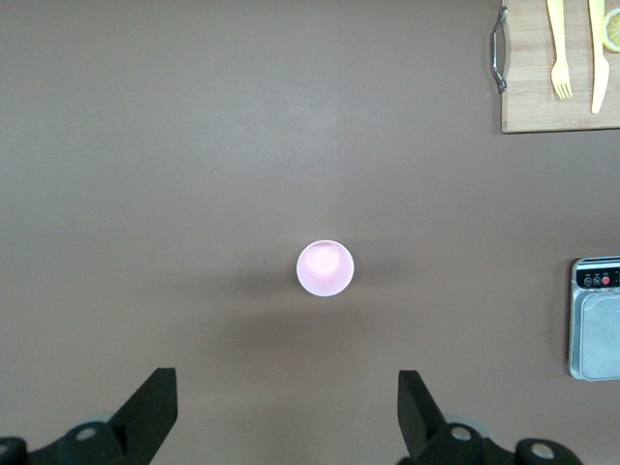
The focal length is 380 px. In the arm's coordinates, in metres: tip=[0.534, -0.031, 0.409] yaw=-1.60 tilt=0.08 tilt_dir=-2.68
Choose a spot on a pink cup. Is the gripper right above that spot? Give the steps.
Pink cup: pixel (325, 266)
Spot straight below the gripper: (296, 235)
Error right in the image ≈ 0.042 m
Error up in the image ≈ -0.046 m
Image right, in the arm's axes = (cos(yaw), sin(yaw)) = (cos(-1.60), sin(-1.60)) = (-0.029, -1.000)
Image up, in the arm's axes = (-sin(yaw), cos(yaw)) = (1.000, -0.029)
Move = error right × image right + error up × image up = 0.042 × (-0.029, -1.000) + (-0.046) × (1.000, -0.029) = (-0.047, -0.041) m
Goal = tip + move = (0.534, -0.031) + (-0.047, -0.041) = (0.487, -0.072) m
Length of the move = √((-0.047)² + (-0.041)²) = 0.062 m
Lined up (within 0.02 m)? 0.062 ≥ 0.02, so no
